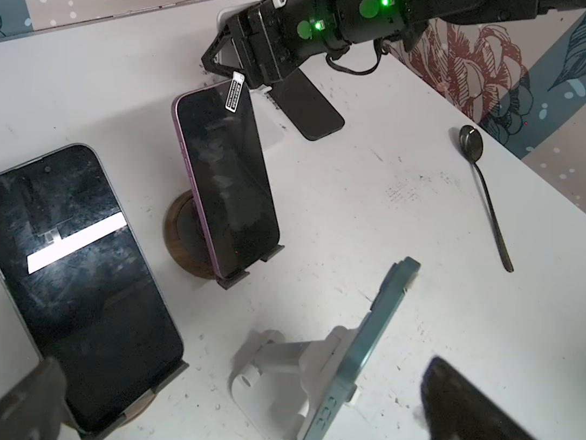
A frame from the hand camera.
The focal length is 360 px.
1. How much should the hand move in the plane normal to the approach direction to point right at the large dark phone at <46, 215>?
Left 10.7 centimetres, down 2.7 centimetres
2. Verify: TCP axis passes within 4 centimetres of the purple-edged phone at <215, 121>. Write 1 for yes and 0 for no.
1
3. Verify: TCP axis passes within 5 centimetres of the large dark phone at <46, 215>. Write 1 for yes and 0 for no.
0
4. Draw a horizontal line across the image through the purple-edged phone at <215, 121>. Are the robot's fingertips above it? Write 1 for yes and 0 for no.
0
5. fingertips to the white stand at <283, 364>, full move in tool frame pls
Right 3.1 centimetres, down 13.6 centimetres, forward 10.3 centimetres
